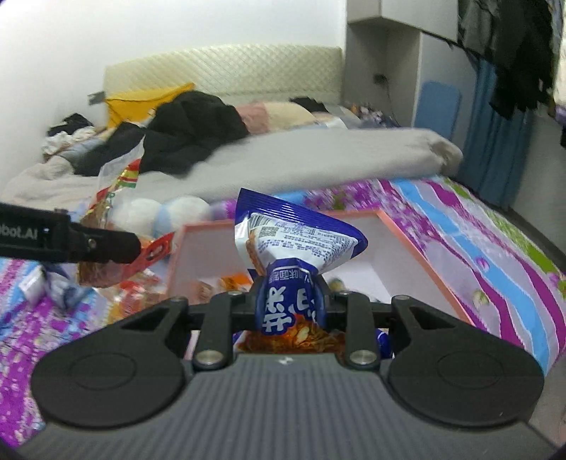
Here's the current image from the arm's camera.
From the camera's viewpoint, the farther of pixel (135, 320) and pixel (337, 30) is pixel (337, 30).
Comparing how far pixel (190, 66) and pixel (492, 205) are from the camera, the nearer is pixel (190, 66).
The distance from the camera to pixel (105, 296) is 0.39 m.
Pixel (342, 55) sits 1.75 m from the camera.
